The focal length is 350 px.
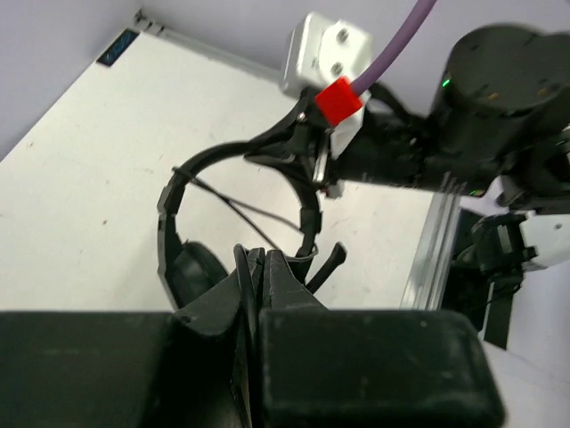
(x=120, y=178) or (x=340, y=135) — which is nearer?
(x=340, y=135)

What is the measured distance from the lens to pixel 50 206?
1.852ft

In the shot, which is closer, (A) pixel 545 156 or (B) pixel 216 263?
(A) pixel 545 156

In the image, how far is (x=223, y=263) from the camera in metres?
0.550

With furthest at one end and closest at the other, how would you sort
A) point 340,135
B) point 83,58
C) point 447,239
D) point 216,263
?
point 83,58
point 447,239
point 216,263
point 340,135

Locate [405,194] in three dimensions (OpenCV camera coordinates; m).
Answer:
(0.225, -0.040, 0.616)

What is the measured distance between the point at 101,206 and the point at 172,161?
0.137 metres

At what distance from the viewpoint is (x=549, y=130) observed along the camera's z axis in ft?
0.662

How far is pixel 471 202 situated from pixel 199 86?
550 mm

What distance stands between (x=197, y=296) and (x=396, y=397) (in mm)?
272

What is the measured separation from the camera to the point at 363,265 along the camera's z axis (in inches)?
22.13

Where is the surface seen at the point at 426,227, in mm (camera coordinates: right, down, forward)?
(253, 18, 597)

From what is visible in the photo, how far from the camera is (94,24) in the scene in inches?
25.85

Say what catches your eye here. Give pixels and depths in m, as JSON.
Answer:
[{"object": "metal rail", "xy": [436, 242], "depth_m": 0.590}]

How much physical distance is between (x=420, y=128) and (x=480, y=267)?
0.331 metres

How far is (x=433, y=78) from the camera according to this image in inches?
24.38

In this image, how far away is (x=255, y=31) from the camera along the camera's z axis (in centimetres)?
69.2

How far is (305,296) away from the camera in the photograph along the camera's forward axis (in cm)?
9.1
